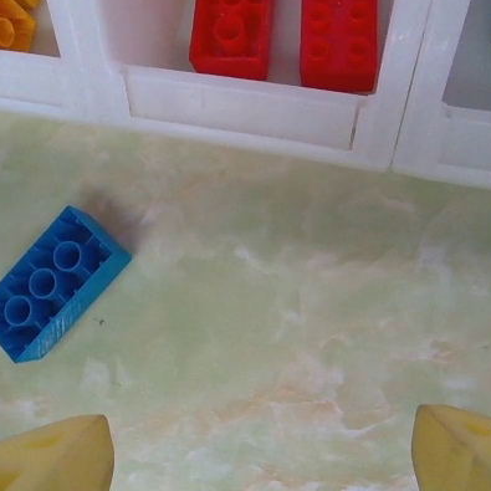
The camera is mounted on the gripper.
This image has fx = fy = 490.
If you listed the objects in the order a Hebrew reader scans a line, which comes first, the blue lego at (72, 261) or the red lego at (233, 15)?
The red lego
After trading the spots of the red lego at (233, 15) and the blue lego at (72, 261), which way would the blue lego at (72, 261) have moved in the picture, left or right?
Right
